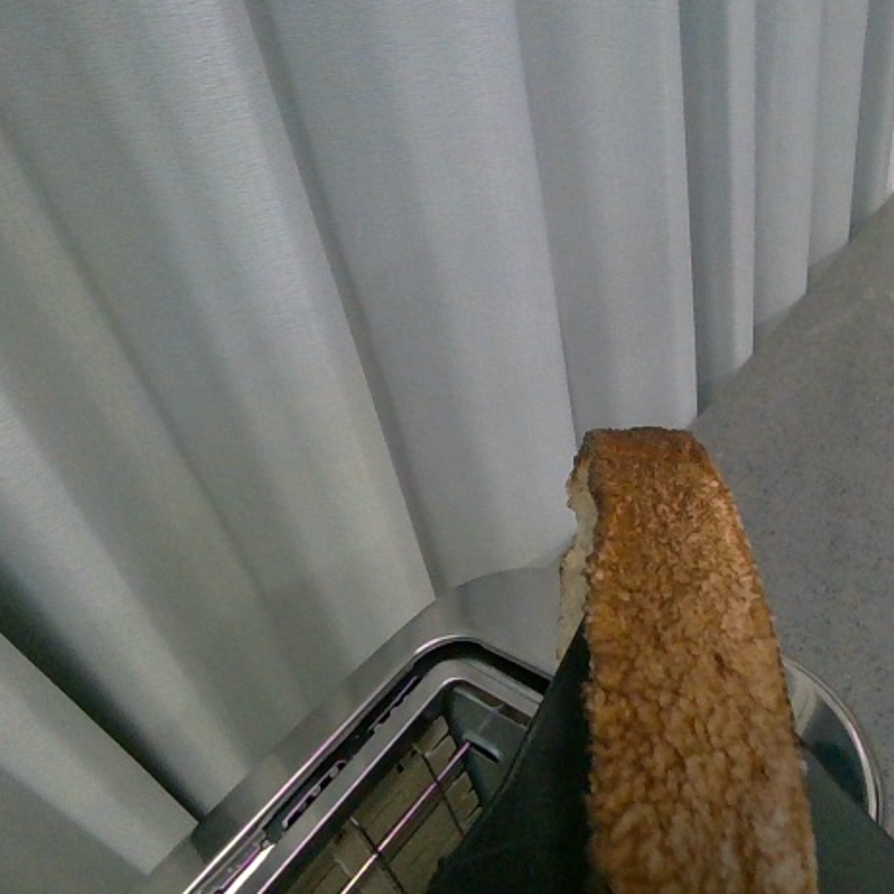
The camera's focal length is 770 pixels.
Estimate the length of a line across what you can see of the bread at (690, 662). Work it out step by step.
Actual size ≈ 1.8 cm
Opposite edges: (592, 676), (778, 651)
Size in pixels = √((778 - 592)² + (676 - 651)²) = 188 px
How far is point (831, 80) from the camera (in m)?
0.654
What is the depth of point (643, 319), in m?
0.542
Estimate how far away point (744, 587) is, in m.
0.077
